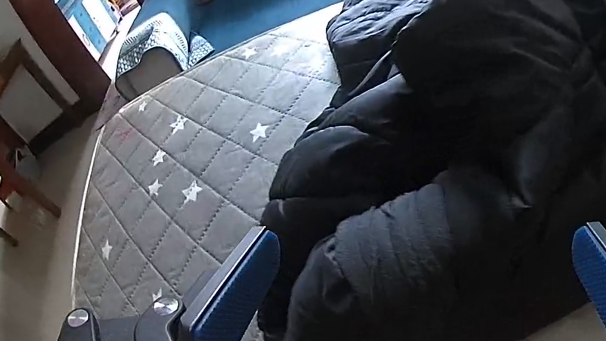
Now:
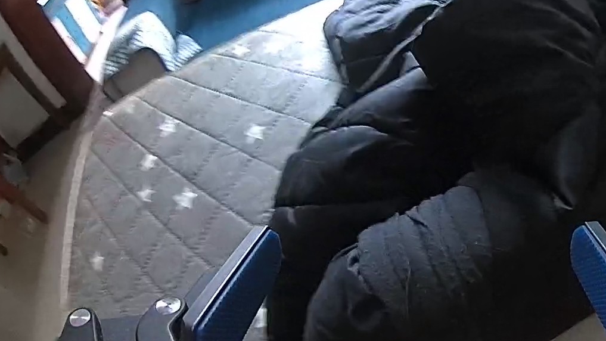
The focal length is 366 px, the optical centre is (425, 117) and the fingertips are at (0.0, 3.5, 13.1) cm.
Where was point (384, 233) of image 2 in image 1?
[358, 224]
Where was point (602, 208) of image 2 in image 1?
[574, 210]
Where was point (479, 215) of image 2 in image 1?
[442, 209]
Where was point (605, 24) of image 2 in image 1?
[589, 31]
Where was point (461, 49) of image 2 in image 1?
[437, 58]
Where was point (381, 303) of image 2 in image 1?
[351, 287]
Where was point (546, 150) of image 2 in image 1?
[508, 153]
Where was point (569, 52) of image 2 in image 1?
[539, 58]
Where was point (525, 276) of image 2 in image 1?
[485, 269]
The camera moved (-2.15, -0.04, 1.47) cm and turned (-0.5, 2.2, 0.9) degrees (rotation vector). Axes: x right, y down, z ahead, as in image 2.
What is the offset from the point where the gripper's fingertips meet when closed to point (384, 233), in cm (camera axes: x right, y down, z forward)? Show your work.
Match in image 1: (358, 224)
Lens distortion: small
With the camera's turn undone = (358, 224) rotated by (0.5, -2.2, -0.9) degrees = (345, 223)
Disparity in x = 345 - 384 = -39 px
Pixels from centre = 345 - 425 = -80 px
Depth = (focal length × move right - pixels from centre × move ahead) / disparity = (366 × (-2.15) - (-80) × 1.47) / (-39) = (-786.9 - (-117.6)) / (-39) = -669.3 / (-39) = 17.2 cm
Right of the camera ≈ -2.0 cm
Down from the camera ≈ 5.7 cm
Offset = (right, down, depth) - fingertips = (-2.0, 5.7, 17.2) - (0.0, 3.5, 13.1) = (-2.0, 2.2, 4.1) cm
Would closing now pinch that exact spot? no
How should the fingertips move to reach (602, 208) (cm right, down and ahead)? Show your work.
Match in image 1: (574, 210)
Lens distortion: too large to triangulate
Depth ≈ 20.7 cm
Right of the camera ≈ 11.1 cm
Down from the camera ≈ 5.8 cm
Offset = (right, down, depth) - fingertips = (11.1, 5.8, 20.7) - (0.0, 3.5, 13.1) = (11.1, 2.3, 7.6) cm
Would closing now pinch that exact spot? no
